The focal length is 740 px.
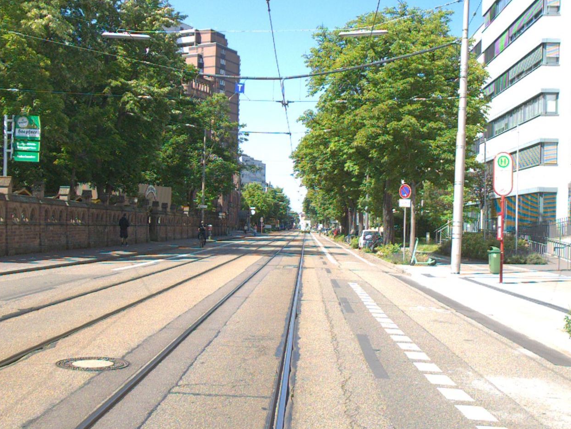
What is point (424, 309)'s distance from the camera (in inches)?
555

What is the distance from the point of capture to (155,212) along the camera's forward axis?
182ft

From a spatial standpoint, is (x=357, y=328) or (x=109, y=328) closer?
(x=109, y=328)

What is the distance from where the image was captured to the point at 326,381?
23.6 ft

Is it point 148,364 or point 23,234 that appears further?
point 23,234

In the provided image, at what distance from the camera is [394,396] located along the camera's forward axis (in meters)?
6.57

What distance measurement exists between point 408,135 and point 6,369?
27286 millimetres

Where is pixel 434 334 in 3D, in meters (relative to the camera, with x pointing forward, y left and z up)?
(10.68, -2.14, -1.65)

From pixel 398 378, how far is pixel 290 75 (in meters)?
19.3

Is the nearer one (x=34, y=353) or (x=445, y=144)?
(x=34, y=353)

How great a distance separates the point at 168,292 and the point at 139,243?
3021 centimetres

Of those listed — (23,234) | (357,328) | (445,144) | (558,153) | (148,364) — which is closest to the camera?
(148,364)

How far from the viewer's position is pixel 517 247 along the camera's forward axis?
34.7m

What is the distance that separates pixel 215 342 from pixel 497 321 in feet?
19.5

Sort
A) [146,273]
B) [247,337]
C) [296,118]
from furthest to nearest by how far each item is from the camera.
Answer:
[296,118], [146,273], [247,337]

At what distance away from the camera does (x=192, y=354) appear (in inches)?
335

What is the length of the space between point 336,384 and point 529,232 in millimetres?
37660

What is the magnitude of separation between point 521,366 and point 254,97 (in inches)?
726

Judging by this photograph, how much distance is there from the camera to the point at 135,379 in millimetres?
7049

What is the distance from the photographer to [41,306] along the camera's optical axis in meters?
12.7

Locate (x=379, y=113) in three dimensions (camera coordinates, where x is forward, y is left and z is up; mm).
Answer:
(33749, -4269, 4381)

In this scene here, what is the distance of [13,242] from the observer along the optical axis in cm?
2774

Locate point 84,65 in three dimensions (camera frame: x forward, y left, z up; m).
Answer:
(36.42, 9.97, 7.06)
